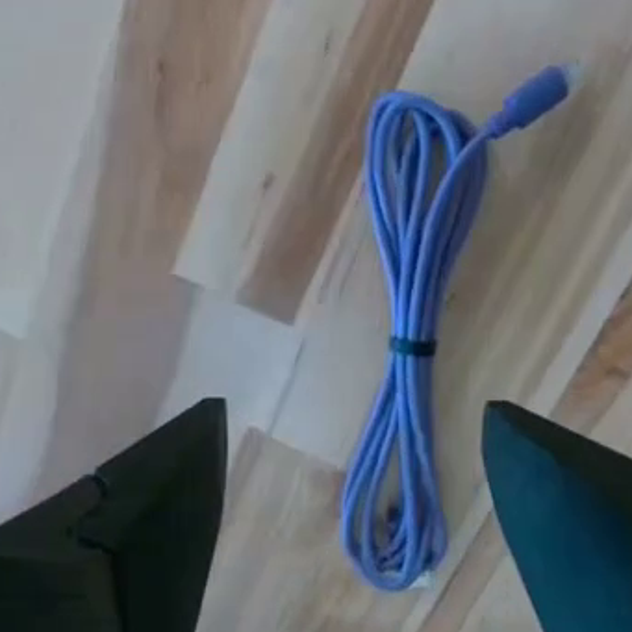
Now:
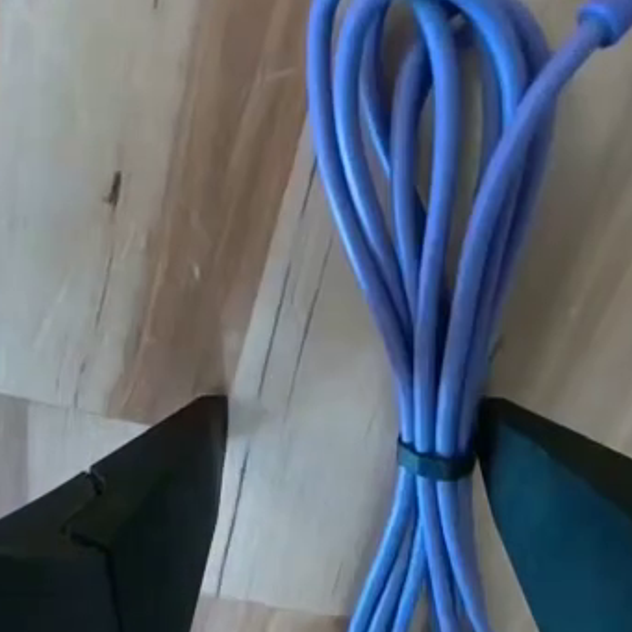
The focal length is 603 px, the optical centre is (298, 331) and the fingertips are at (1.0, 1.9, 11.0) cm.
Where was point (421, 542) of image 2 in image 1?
[391, 402]
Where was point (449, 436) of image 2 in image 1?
[415, 328]
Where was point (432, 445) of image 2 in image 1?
[405, 334]
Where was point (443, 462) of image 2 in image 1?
[411, 344]
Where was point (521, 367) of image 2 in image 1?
[461, 320]
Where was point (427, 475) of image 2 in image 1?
[401, 352]
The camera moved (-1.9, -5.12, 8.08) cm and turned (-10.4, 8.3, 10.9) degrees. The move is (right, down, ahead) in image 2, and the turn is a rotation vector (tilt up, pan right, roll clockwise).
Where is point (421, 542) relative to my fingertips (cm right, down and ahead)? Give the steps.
In image 1: (391, 402)
Lens distortion: small
Without the rotation = (391, 402) rotated by (10.4, -8.3, -10.9) degrees = (304, 282)
Disparity in y = 282 − 542 = -260 px
Pixels from centre = 282 − 331 = -49 px
Depth = (focal length × move down − pixels from centre × move ahead) / disparity = (603 × (-5.12) − (-49) × 8.08) / (-260) = (-3087.36 − (-395.92)) / (-260) = -2691.44 / (-260) = 10.4 cm
Right of the camera = (x − centre x) × depth / focal length = (421 − 298) × 10.4 / 603 = 2.1 cm
Down from the camera = (y − centre y) × depth / focal length = (542 − 331) × 10.4 / 603 = 3.6 cm
From the fingertips = (right, down, depth) − fingertips = (2.1, 3.6, 10.4) − (1.0, 1.9, 11.0) = (1.1, 1.7, -0.6) cm
If I closed now, would that point be between the fingertips? maybe
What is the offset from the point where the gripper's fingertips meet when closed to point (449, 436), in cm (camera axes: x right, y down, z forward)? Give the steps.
In image 1: (415, 328)
Lens distortion: small
Without the rotation = (415, 328) rotated by (10.4, -8.3, -10.9) degrees = (315, 205)
Disparity in y = 205 − 436 = -231 px
Pixels from centre = 205 − 331 = -126 px
Depth = (focal length × move down − pixels from centre × move ahead) / disparity = (603 × (-5.12) − (-126) × 8.08) / (-231) = (-3087.36 − (-1018.08)) / (-231) = -2069.28 / (-231) = 9.0 cm
Right of the camera = (x − centre x) × depth / focal length = (449 − 298) × 9.0 / 603 = 2.3 cm
Down from the camera = (y − centre y) × depth / focal length = (436 − 331) × 9.0 / 603 = 1.6 cm
From the fingertips = (right, down, depth) − fingertips = (2.3, 1.6, 9.0) − (1.0, 1.9, 11.0) = (1.3, -0.3, -2.0) cm
If I closed now, would that point be between the fingertips? yes
